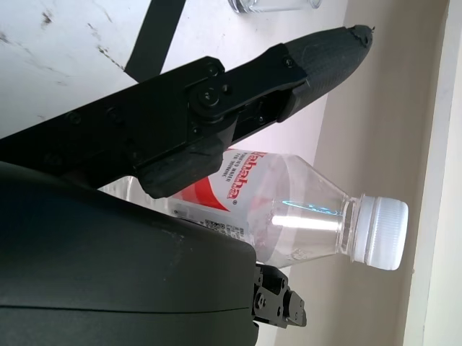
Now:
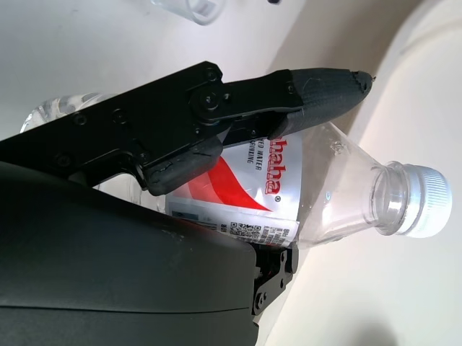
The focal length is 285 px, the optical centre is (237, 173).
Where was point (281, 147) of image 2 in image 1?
moved
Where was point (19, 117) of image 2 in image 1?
hidden
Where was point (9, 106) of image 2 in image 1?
hidden
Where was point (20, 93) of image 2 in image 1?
hidden
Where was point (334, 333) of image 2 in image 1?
out of view
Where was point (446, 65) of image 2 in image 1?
out of view
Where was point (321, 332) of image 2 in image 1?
out of view
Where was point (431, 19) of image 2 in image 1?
out of view
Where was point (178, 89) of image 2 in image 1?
on the gripper
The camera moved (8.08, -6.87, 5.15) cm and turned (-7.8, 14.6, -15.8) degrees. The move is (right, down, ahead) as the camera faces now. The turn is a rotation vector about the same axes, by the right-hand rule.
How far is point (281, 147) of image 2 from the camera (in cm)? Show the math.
In image 1: it moved, so can't triangulate
Depth ≈ 10.5 cm
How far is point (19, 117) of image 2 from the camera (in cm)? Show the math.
In image 1: hidden, so can't triangulate
Depth ≈ 20.4 cm
